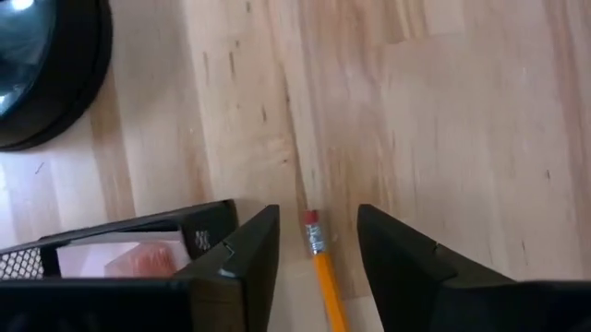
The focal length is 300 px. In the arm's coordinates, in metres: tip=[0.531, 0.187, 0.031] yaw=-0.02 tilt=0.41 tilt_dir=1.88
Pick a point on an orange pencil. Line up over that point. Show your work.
Orange pencil: at (322, 275)
Spot straight below the gripper: (328, 211)
Error right in the image: about -0.002 m
Error up in the image: about -0.028 m
Image right, in the arm's axes = (cos(yaw), sin(yaw)) = (cos(-0.02), sin(-0.02)) = (1.000, -0.020)
Image up, in the arm's axes = (-sin(yaw), cos(yaw)) = (0.020, 1.000)
Move = error right * image right + error up * image up = -0.002 * (1.000, -0.020) + (-0.028) * (0.020, 1.000) = (-0.003, -0.028) m
Goal = tip + move = (0.531, 0.187) + (-0.003, -0.028) = (0.528, 0.159) m
Distance to move = sqrt((-0.003)^2 + (-0.028)^2) = 0.028 m
Lined up before the move (within 0.02 m)? 0.028 >= 0.02, so no
